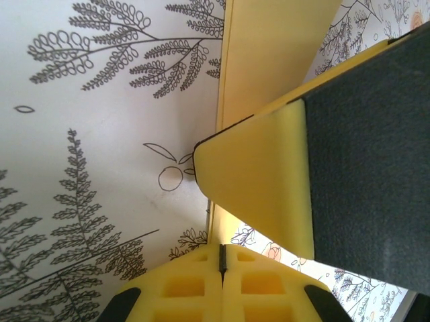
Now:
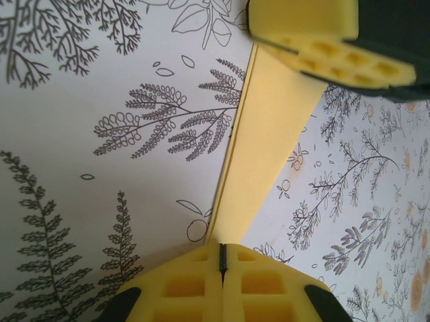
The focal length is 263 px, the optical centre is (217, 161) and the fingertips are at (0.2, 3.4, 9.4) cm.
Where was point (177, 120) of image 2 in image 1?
[140, 47]
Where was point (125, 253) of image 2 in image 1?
[83, 201]
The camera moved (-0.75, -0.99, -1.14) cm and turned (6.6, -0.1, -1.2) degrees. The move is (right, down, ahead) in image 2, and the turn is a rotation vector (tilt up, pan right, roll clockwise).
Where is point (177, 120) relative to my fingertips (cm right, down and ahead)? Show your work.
In image 1: (140, 47)
Lens distortion: small
Without the rotation = (140, 47) rotated by (-6.6, 0.1, 1.2) degrees = (146, 80)
Shift in y = 80 - 120 = -40 px
Pixels from centre = 80 - 161 = -81 px
Depth = (focal length × move down - pixels from centre × move ahead) / shift = (263 × (-0.99) - (-81) × (-1.14)) / (-40) = (-260.37 - 92.34) / (-40) = -352.71 / (-40) = 8.8 cm
Right of the camera = (x - centre x) × depth / focal length = (177 - 217) × 8.8 / 263 = -1.3 cm
Down from the camera = (y - centre y) × depth / focal length = (120 - 161) × 8.8 / 263 = -1.4 cm
From the fingertips = (right, down, depth) - fingertips = (-1.3, -1.4, 8.8) - (0.2, 3.4, 9.4) = (-1.5, -4.8, -0.6) cm
Between the fingers? no
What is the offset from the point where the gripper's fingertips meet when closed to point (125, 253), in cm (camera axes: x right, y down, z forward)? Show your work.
In image 1: (83, 201)
Lens distortion: small
Without the rotation = (83, 201) rotated by (-6.6, 0.1, 1.2) degrees = (79, 230)
Shift in x = 79 - 125 = -46 px
Pixels from centre = 79 - 217 = -138 px
Depth = (focal length × move right - pixels from centre × move ahead) / shift = (263 × (-0.75) - (-138) × (-1.14)) / (-46) = (-197.25 - 157.32) / (-46) = -354.57 / (-46) = 7.7 cm
Right of the camera = (x - centre x) × depth / focal length = (125 - 217) × 7.7 / 263 = -2.7 cm
Down from the camera = (y - centre y) × depth / focal length = (253 - 161) × 7.7 / 263 = 2.7 cm
From the fingertips = (right, down, depth) - fingertips = (-2.7, 2.7, 7.7) - (0.2, 3.4, 9.4) = (-2.9, -0.7, -1.7) cm
Between the fingers? maybe
